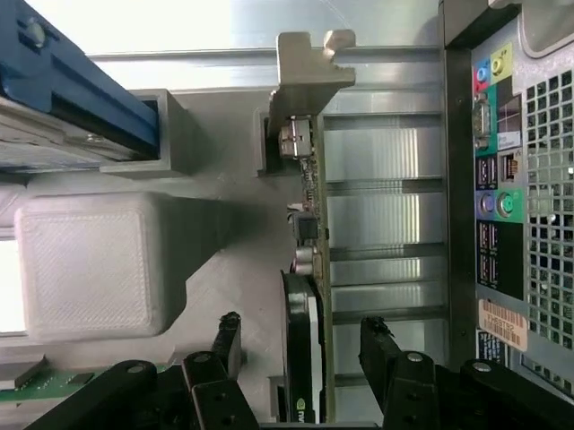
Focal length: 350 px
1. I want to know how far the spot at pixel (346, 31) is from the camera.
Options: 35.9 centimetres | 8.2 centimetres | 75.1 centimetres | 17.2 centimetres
8.2 centimetres
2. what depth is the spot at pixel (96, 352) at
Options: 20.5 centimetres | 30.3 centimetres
20.5 centimetres
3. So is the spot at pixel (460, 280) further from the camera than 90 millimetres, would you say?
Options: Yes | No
Yes
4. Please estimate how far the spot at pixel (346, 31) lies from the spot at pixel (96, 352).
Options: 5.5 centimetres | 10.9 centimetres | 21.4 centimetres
21.4 centimetres
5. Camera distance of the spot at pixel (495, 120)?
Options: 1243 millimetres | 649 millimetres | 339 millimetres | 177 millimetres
177 millimetres
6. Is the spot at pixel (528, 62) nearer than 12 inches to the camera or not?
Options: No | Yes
Yes
